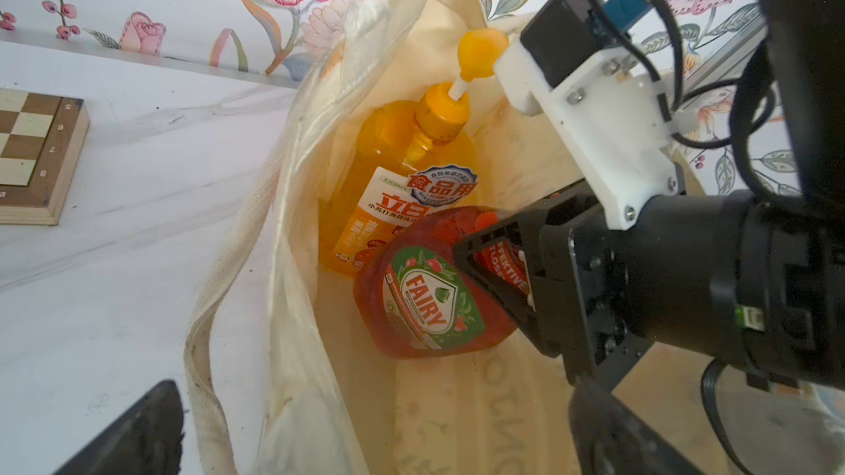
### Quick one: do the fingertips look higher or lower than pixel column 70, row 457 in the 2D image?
In the 2D image, the fingertips appear higher than pixel column 70, row 457.

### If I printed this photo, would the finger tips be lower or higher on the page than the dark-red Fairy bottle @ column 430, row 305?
In the photo, the finger tips appear lower than the dark-red Fairy bottle @ column 430, row 305.

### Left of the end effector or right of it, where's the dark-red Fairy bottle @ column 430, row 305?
In the photo, the dark-red Fairy bottle @ column 430, row 305 is found to the right of the gripper.

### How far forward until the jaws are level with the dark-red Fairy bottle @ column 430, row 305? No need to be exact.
In the pointing direction, the distance still to close between the jaws and the dark-red Fairy bottle @ column 430, row 305 is 14 cm.

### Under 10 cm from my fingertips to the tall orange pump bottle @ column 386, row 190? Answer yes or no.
No.

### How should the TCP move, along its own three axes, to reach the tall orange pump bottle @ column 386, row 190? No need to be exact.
In the gripper's own frame, the offset from the fingertips to the tall orange pump bottle @ column 386, row 190 is 1 cm to the right, 5 cm down and 20 cm forward.

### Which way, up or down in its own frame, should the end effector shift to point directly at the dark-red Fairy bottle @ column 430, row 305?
In the end effector's frame, the vertical direction toward the dark-red Fairy bottle @ column 430, row 305 is down.

